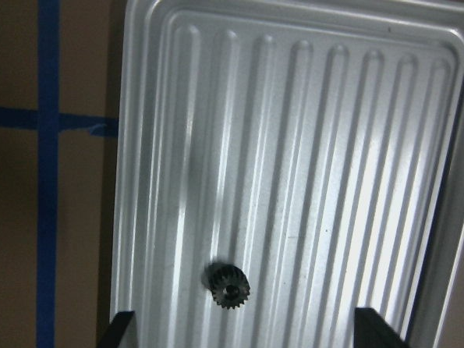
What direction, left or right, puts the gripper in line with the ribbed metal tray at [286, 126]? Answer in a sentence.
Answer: From the hand's current position, the ribbed metal tray at [286, 126] is to the right.
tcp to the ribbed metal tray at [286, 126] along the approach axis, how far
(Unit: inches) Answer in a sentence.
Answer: Only counting the approach direction, the ribbed metal tray at [286, 126] is forward of the fingertip plane by 2 in.
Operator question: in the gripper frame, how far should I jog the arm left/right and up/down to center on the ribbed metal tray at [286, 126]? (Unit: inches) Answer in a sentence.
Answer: In gripper coordinates, pointing the fingers straight at the ribbed metal tray at [286, 126] calls for a shift of 1 in to the right and 3 in up.
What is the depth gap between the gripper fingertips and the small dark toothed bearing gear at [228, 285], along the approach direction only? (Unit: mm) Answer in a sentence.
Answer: The remaining forward travel before the fingers are even with the small dark toothed bearing gear at [228, 285] is 41 mm.
